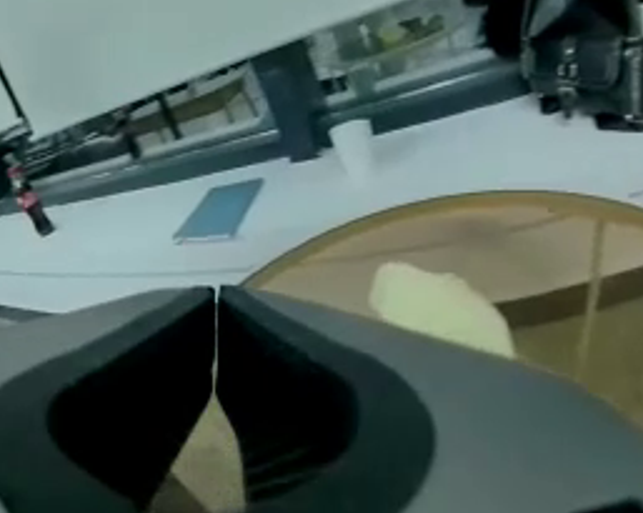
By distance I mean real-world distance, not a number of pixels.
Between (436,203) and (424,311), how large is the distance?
9.56 inches

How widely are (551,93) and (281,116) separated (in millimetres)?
565

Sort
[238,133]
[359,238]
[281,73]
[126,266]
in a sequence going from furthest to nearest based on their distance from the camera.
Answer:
[238,133]
[126,266]
[281,73]
[359,238]

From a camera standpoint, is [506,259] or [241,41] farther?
[241,41]

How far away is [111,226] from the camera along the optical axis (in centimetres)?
96.4

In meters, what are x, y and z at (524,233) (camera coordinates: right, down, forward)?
(0.253, -0.015, 0.484)

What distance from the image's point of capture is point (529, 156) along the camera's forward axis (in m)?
0.638

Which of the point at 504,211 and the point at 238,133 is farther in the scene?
the point at 238,133

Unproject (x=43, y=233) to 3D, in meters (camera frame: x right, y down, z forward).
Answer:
(-0.873, -0.012, 1.036)

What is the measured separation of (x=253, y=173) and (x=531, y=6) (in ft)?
2.371

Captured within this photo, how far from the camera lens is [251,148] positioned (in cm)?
96.7

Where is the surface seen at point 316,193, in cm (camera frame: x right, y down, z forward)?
(-0.8, -12.4, 78.0)

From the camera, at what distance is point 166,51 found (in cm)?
70.2

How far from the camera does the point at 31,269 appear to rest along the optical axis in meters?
1.065

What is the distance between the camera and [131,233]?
894 mm

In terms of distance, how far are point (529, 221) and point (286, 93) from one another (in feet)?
1.832

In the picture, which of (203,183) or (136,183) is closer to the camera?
(203,183)

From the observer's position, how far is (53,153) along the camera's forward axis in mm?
1928

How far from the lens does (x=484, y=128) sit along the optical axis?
748 millimetres

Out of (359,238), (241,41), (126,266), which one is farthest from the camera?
(126,266)

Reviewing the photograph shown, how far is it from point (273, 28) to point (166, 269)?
60.7 centimetres

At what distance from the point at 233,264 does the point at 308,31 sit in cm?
50.7

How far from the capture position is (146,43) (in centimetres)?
69.4
